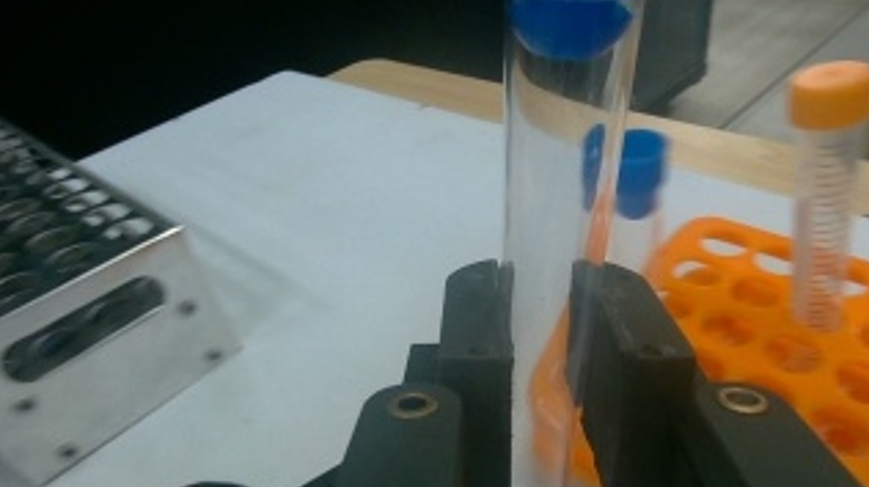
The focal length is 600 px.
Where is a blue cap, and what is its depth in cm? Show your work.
Position in the image: (567, 23)
Opposite edges: (512, 24), (628, 24)
Apparent size = 628 - 512 = 116 px
Real size ~ 1.1 cm
Distance = focal length * real size / apparent size = 600 * 1.1 / 116 = 5.7 cm
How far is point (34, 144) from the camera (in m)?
0.334
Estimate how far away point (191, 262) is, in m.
0.263
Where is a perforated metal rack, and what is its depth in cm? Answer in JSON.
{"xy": [70, 326], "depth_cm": 24.2}
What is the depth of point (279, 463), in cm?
24.6
